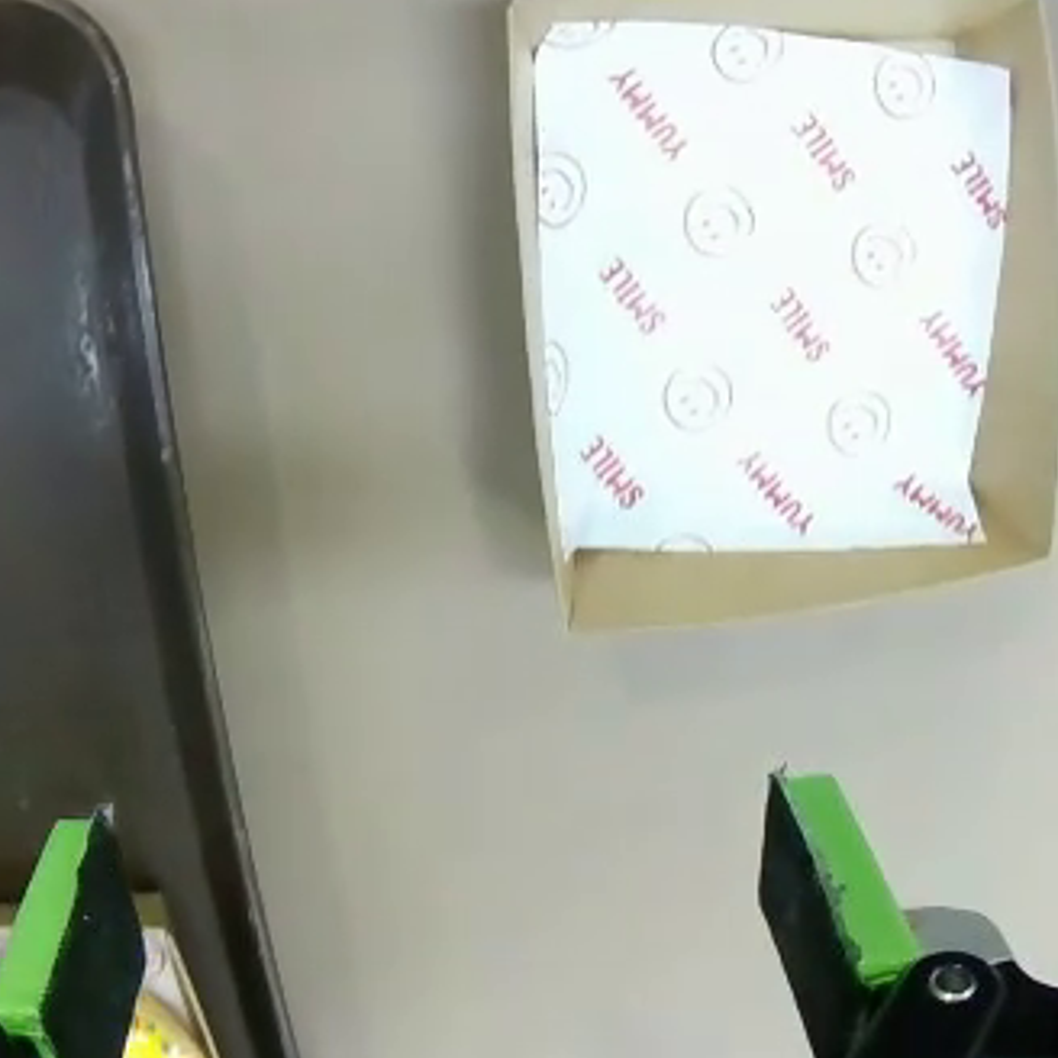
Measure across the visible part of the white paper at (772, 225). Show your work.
Actual size ≈ 13.3 cm
Opposite edges: (772, 30), (772, 549)
Size in the image = 549 - 30 = 519 px
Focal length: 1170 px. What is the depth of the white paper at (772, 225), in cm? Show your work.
Distance from the camera = focal length × actual size / size in the image = 1170 × 13.3 / 519 = 30.0 cm
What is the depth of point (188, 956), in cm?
31.3
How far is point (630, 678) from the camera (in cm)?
30.6
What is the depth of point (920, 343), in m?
0.290
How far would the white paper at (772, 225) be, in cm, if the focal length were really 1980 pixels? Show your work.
Distance from the camera = focal length × actual size / size in the image = 1980 × 13.3 / 519 = 50.7 cm
